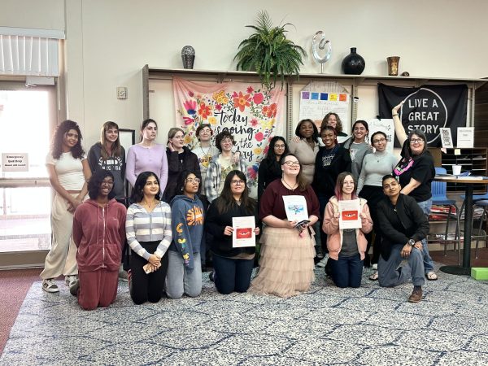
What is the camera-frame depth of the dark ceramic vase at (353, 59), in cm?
592.2
